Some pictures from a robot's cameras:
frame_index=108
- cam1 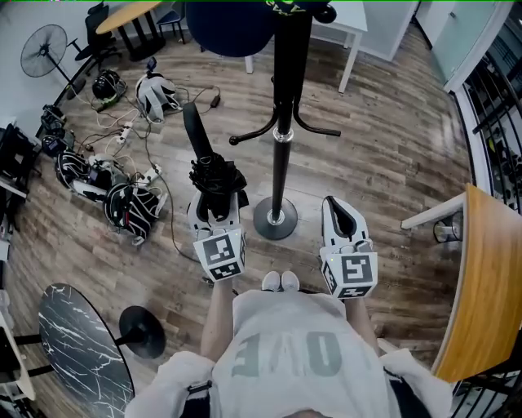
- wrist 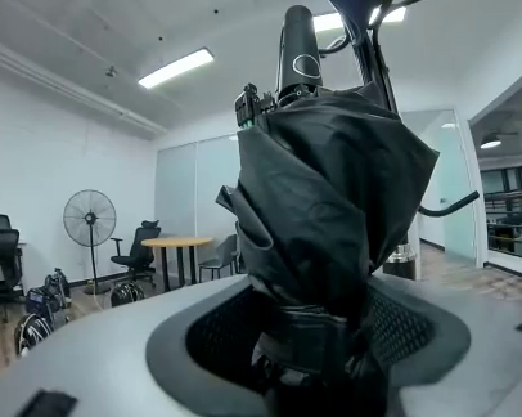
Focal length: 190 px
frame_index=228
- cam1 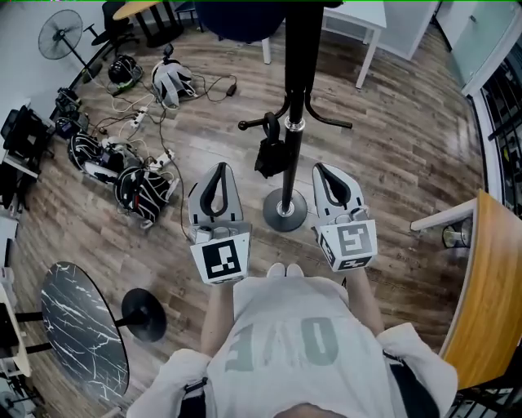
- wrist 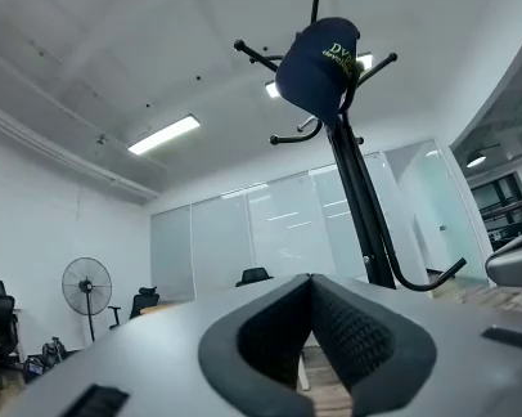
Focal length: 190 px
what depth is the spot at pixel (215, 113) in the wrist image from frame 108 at ~3.30 m
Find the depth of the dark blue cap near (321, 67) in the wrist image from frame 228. ~0.22 m
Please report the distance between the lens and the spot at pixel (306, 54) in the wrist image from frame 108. ~0.10 m
